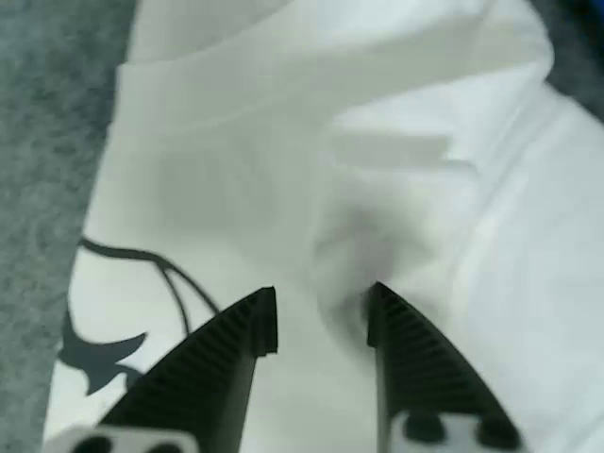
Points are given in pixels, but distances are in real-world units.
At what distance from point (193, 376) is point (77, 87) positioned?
0.11 m

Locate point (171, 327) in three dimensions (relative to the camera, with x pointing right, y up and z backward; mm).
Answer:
(-49, -38, -163)

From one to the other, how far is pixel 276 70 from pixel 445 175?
64mm

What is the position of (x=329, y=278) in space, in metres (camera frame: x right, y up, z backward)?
(0.010, -0.017, -0.141)

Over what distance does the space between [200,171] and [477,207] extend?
0.308ft

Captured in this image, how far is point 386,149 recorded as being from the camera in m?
0.14

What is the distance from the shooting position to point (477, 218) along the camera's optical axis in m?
0.14

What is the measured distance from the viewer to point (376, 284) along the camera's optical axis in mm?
135

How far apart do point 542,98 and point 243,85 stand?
0.306ft

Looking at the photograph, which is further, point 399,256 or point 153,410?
point 399,256

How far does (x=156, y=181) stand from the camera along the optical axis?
0.495 feet

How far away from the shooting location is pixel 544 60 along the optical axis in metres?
0.13

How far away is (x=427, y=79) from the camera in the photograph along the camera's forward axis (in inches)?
5.25

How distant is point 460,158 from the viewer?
0.14m

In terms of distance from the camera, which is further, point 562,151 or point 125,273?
point 125,273

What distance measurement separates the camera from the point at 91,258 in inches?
6.31

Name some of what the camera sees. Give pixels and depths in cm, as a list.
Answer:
- white shirt [282, 170]: 14.5 cm
